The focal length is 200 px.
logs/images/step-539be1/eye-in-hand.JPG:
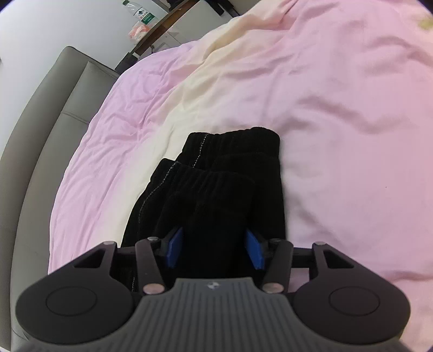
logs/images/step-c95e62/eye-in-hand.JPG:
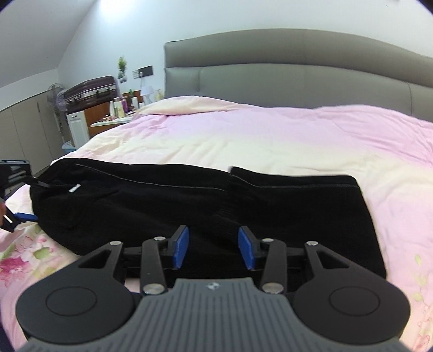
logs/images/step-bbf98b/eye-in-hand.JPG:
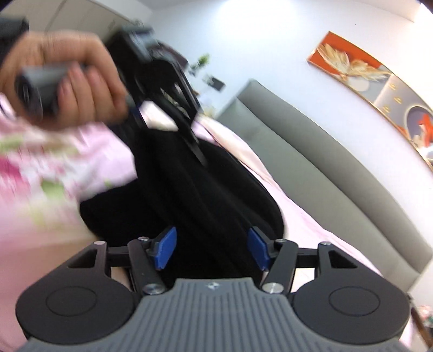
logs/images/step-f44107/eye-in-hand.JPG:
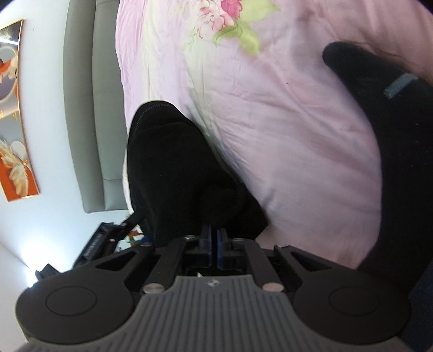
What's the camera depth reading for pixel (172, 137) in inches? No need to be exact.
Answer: 9 inches.
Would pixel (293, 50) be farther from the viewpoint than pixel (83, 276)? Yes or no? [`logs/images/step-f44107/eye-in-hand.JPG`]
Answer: Yes.
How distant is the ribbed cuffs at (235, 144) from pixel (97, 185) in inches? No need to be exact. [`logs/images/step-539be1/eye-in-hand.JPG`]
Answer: 15 inches.
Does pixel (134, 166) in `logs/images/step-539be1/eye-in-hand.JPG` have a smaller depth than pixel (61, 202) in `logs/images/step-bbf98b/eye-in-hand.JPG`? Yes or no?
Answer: No.
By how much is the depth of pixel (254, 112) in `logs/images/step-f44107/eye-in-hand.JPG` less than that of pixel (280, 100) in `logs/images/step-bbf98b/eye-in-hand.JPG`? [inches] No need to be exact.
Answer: 43 inches.
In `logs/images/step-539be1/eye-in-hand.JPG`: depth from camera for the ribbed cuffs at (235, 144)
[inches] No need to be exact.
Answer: 7 inches.
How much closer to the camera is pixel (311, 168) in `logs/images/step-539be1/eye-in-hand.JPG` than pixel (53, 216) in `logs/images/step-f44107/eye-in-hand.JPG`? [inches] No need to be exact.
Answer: 49 inches.
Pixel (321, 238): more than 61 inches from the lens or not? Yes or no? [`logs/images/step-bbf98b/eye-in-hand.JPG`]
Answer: No.
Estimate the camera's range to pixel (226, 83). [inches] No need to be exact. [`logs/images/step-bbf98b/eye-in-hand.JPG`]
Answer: 62 inches.
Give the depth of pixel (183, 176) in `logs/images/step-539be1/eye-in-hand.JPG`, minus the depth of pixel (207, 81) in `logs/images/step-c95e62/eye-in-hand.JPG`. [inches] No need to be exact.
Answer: -37 inches.
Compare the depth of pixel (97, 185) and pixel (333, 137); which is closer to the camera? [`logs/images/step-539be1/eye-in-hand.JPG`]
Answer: Pixel (333, 137).
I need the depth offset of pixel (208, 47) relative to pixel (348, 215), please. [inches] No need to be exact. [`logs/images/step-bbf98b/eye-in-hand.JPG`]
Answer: 27 inches.
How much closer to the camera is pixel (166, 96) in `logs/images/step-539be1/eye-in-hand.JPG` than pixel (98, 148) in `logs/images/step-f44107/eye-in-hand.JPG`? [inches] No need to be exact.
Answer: 33 inches.
